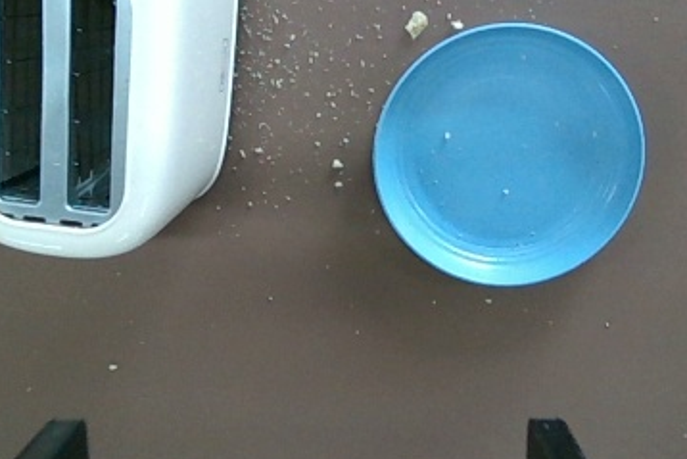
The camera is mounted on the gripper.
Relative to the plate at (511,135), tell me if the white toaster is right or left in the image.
Left.
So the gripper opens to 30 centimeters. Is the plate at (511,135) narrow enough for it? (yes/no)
Yes.
